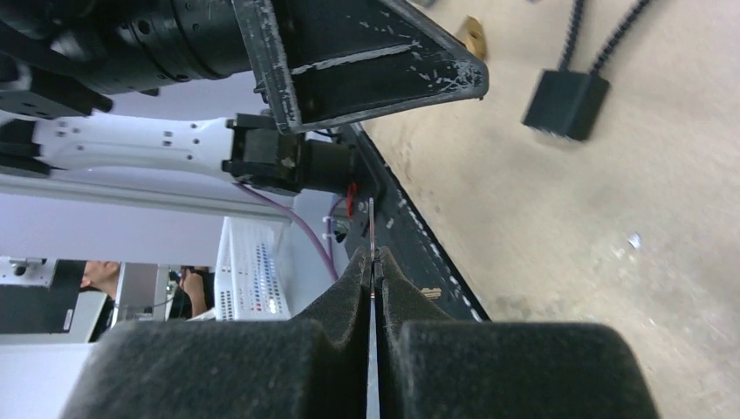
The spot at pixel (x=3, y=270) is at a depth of 95.7 cm.
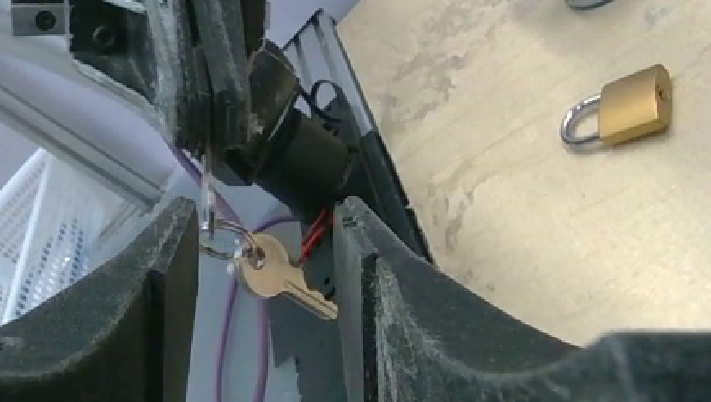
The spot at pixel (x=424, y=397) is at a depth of 5.9 cm.
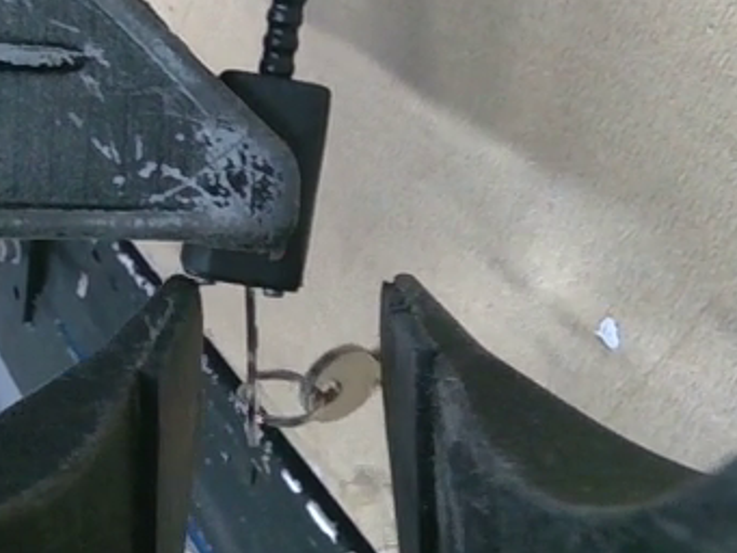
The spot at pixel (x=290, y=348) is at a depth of 25.8 cm.
